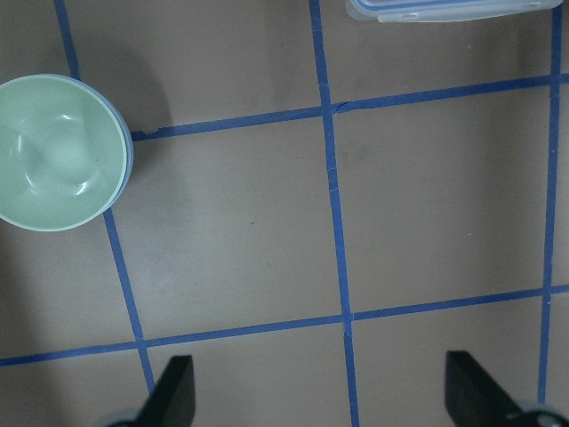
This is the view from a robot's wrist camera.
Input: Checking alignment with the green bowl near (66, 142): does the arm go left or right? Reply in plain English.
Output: For alignment with the green bowl near (66, 142), the direction of travel is left.
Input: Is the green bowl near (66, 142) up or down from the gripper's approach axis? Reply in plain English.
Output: In the gripper's own frame, pointing straight at the green bowl near (66, 142) requires the gripper to move up.
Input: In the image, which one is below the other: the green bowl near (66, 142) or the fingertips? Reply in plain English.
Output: In the image, the fingertips are below the green bowl near (66, 142).
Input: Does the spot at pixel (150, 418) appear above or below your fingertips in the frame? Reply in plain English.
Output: In the frame, the spot at pixel (150, 418) is below the fingertips.
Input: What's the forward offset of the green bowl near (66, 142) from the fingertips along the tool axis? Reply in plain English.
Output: In the pointing direction, the distance still to close between the jaws and the green bowl near (66, 142) is 27.0 cm.
